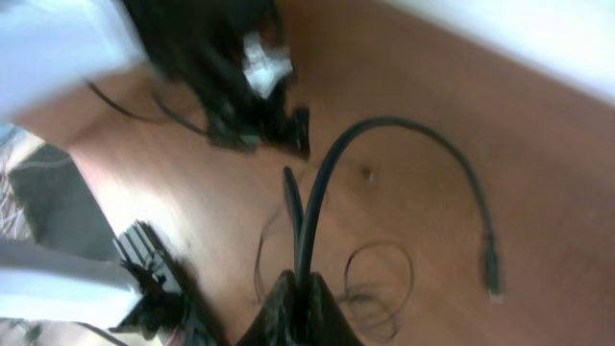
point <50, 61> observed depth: 19.8 cm
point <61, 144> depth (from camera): 77.2 cm
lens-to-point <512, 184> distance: 50.1 cm
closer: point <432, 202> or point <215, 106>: point <215, 106>
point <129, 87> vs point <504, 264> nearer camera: point <504, 264>
